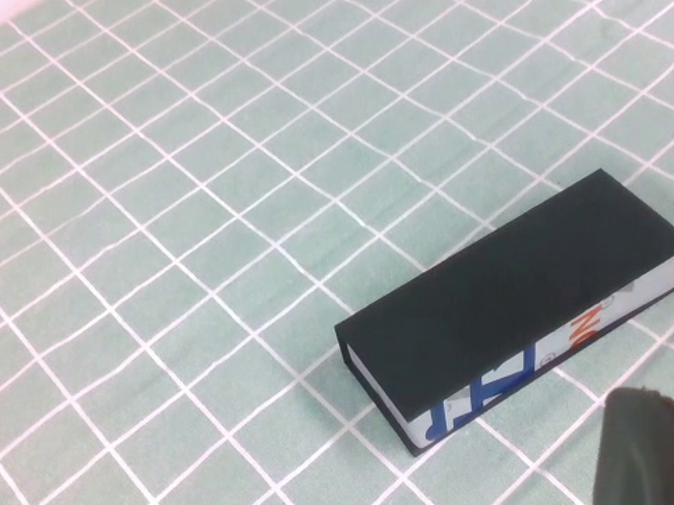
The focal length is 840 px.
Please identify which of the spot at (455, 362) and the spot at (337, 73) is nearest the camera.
the spot at (455, 362)

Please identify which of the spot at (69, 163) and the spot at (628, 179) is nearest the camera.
the spot at (628, 179)

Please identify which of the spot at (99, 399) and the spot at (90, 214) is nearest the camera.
the spot at (99, 399)

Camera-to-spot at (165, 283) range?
about 49.4 centimetres

